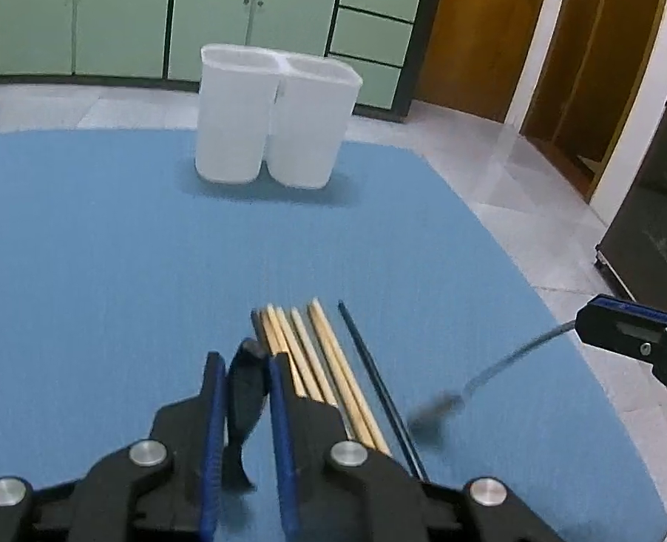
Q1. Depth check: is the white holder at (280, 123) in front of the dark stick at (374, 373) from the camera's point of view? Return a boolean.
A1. False

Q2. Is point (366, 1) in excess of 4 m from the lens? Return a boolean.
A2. False

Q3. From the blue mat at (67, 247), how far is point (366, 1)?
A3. 1.96 m

